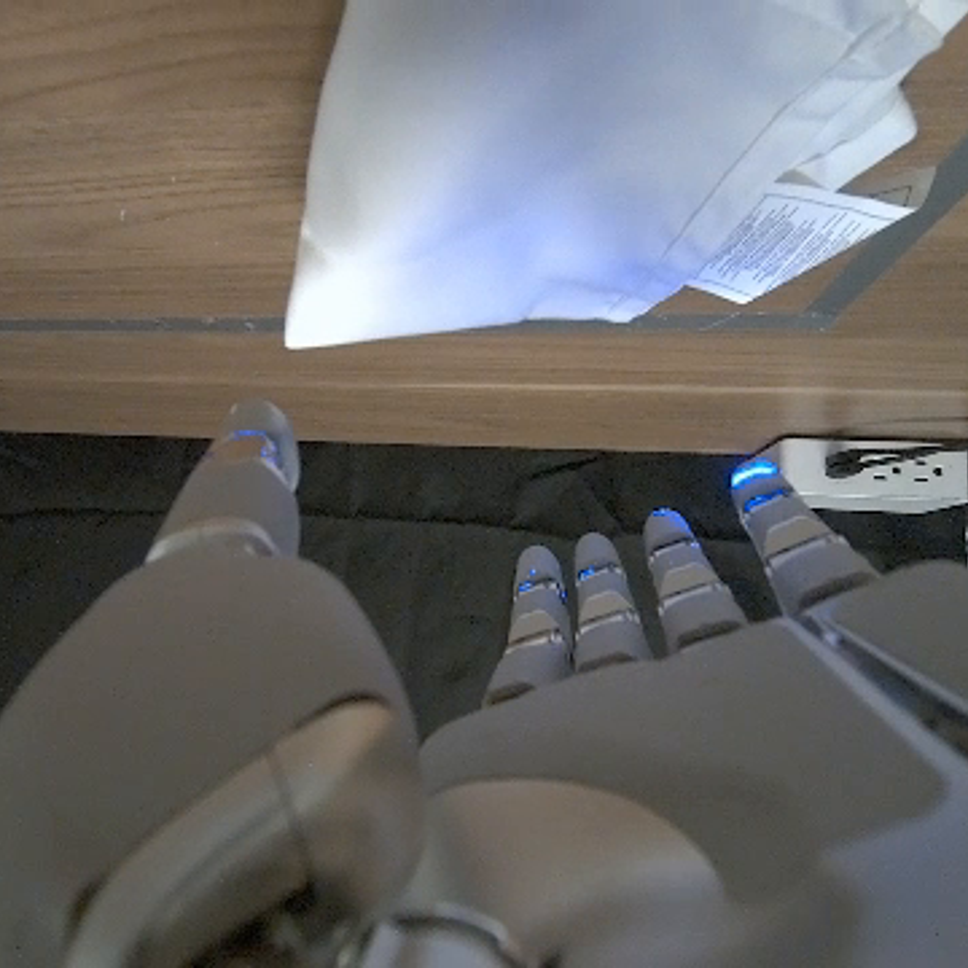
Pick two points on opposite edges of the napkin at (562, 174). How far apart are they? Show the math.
Actual span ≈ 15.7 cm
Edge pixels: (307, 174), (861, 174)
Span in pixels = 861 − 307 = 554 px
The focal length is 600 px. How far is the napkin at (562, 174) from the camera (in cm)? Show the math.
Depth = focal length × actual span / span in pixels = 600 × 15.7 / 554 = 17.0 cm
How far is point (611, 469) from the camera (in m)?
0.652
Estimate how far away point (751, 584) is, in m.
0.624
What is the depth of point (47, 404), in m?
0.558
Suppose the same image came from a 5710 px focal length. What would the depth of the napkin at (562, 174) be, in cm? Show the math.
Depth = focal length × actual span / span in pixels = 5710 × 15.7 / 554 = 161.8 cm
